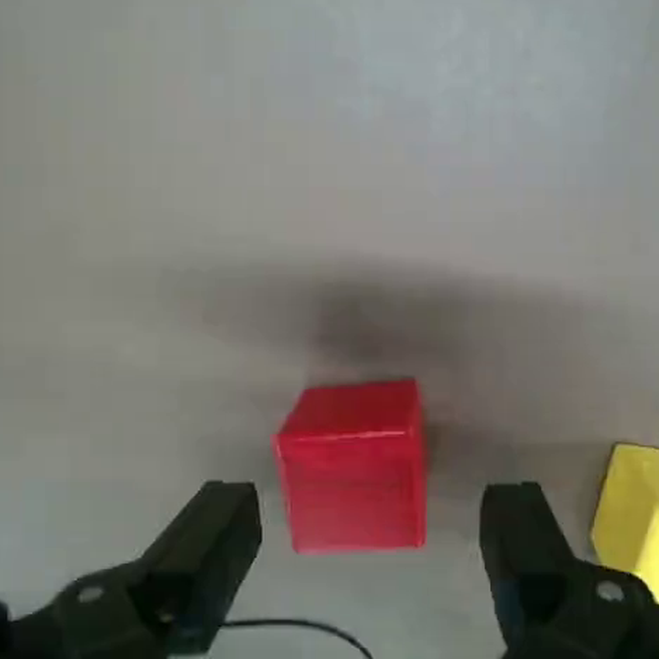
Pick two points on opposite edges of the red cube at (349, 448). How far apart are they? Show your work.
Real span ≈ 6.4 cm
Opposite edges: (345, 385), (356, 549)
Span in pixels = √((356 - 345)² + (549 - 385)²) = 164 px
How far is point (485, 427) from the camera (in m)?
0.24
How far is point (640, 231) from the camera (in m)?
0.21
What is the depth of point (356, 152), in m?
0.21
